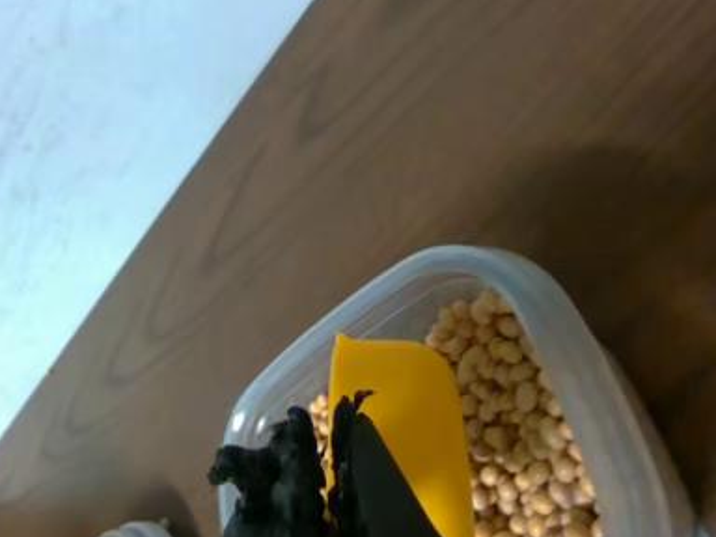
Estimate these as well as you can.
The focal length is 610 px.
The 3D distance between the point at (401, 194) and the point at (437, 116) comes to 4.2 cm.
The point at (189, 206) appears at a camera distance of 50.2 cm.
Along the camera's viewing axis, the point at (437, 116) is 30.0 cm out.
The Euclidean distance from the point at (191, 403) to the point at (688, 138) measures 34.8 cm.
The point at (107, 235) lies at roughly 55.4 cm from the camera.
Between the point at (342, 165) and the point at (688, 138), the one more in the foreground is the point at (688, 138).
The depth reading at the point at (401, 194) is 30.9 cm.
